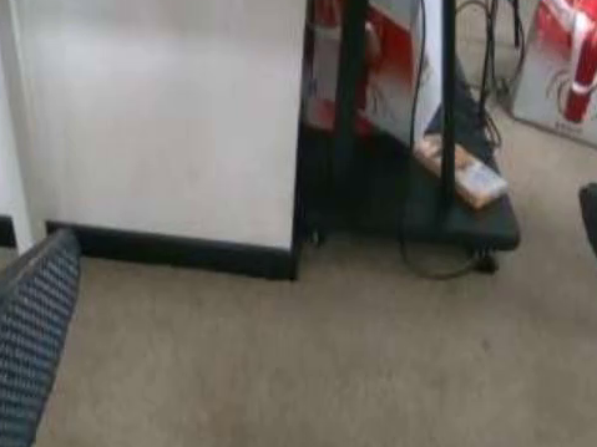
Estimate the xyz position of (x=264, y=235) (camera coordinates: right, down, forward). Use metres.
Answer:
(-0.054, 0.017, 1.040)

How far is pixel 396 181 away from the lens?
1173mm

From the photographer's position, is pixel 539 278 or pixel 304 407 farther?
pixel 539 278

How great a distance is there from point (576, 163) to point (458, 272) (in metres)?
0.504

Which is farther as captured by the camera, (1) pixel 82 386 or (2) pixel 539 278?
(2) pixel 539 278

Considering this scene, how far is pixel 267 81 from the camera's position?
91.5 cm

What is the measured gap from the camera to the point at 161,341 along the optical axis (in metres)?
0.951

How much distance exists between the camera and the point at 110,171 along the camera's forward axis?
0.991 m

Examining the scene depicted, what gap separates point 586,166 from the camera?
1.430 m

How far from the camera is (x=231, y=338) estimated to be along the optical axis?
3.178 feet

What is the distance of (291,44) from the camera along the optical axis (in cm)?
88.8

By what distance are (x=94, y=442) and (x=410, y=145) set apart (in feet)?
2.335

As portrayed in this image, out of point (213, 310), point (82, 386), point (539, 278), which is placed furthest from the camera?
point (539, 278)

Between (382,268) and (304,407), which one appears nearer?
(304,407)

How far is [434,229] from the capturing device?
3.581 feet

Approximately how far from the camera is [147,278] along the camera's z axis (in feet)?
3.410

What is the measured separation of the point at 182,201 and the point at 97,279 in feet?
0.583

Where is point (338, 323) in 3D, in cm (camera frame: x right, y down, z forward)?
(6.9, 12.4, 101.2)

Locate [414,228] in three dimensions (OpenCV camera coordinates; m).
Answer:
(0.210, 0.007, 1.088)

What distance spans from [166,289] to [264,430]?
0.902 feet

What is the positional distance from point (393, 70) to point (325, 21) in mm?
145

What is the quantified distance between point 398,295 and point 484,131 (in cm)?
42.4

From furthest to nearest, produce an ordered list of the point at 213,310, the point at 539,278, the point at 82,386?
the point at 539,278
the point at 213,310
the point at 82,386
